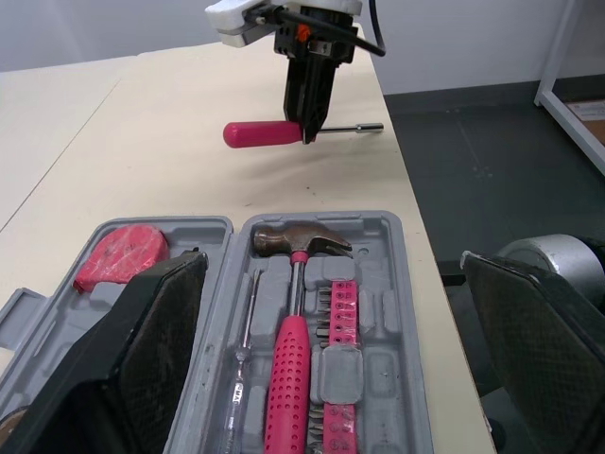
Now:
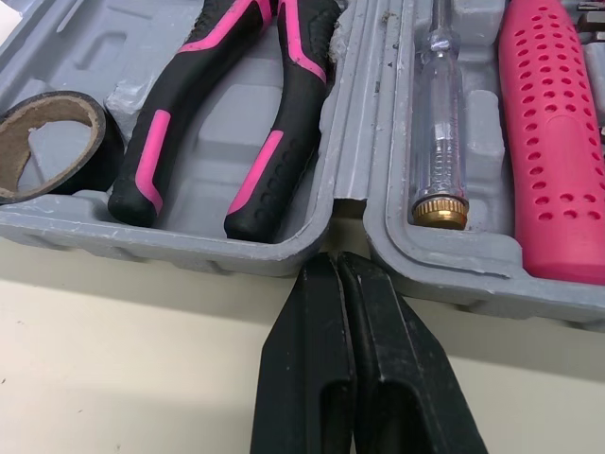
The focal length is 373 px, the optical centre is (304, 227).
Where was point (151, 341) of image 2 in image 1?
out of view
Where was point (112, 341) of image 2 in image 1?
out of view
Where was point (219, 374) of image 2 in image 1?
out of view
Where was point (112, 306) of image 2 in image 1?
out of view
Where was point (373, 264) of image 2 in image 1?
out of view
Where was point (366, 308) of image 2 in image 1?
out of view
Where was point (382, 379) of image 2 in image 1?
on the gripper
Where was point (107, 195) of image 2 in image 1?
out of view
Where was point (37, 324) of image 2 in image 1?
out of view
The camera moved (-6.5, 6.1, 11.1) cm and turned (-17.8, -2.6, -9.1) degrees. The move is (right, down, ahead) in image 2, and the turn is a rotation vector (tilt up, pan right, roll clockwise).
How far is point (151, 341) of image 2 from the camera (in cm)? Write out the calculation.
In image 1: out of view, so can't triangulate
Estimated depth: about 9.6 cm
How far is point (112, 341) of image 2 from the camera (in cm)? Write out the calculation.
In image 1: out of view, so can't triangulate
Estimated depth: about 9.6 cm
